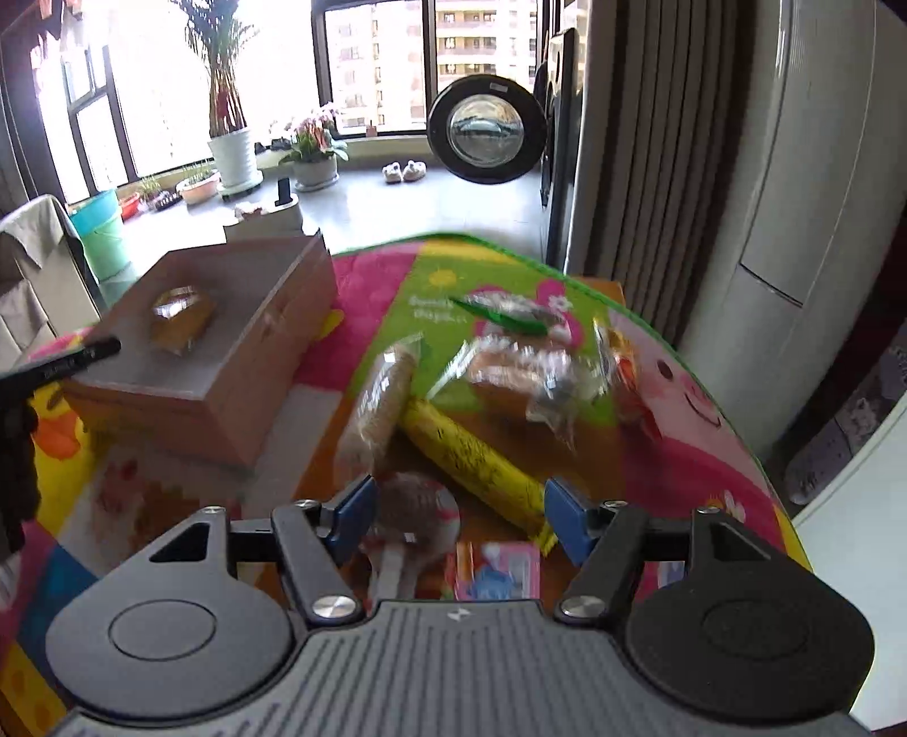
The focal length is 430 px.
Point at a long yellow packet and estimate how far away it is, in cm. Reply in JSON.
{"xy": [470, 460], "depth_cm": 23.3}
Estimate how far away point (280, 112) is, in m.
2.22
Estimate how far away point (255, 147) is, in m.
2.33
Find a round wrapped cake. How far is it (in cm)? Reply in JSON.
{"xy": [416, 504], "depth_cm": 23.1}
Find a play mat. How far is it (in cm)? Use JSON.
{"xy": [680, 397], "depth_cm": 30.5}
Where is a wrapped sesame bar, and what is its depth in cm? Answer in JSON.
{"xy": [376, 413], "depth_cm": 23.7}
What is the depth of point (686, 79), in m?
0.53
